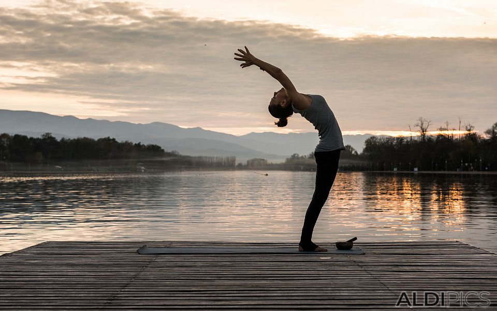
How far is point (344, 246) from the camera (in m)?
8.102
